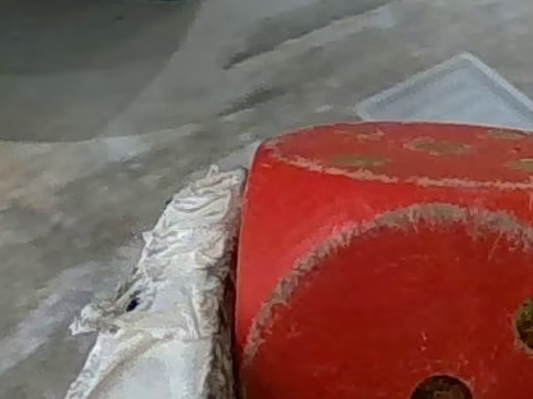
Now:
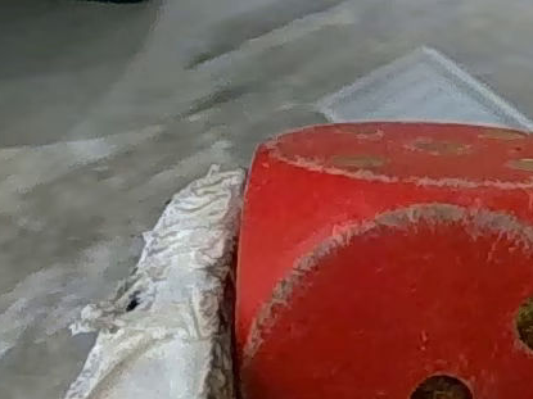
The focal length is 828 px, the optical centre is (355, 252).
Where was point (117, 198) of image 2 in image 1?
[150, 196]
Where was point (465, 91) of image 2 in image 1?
[504, 99]
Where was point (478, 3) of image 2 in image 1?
[519, 9]
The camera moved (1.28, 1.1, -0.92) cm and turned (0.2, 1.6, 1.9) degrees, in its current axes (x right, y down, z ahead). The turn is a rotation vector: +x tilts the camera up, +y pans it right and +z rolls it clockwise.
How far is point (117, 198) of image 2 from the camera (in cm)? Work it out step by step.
Same point in image 1: (150, 196)
Lens distortion: small
Corrected for the turn = (150, 196) rotated by (-0.2, -1.6, -1.9) degrees = (124, 206)
Disparity in y = 206 − 198 = 8 px, too small to triangulate
Depth ≈ 101.9 cm
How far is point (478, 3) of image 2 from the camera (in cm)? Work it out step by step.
Same point in image 1: (519, 9)
Lens distortion: small
Corrected for the turn = (519, 9) rotated by (-0.2, -1.6, -1.9) degrees = (487, 8)
Disparity in x = 487 − 478 = 9 px, too small to triangulate
Depth ≈ 120.1 cm
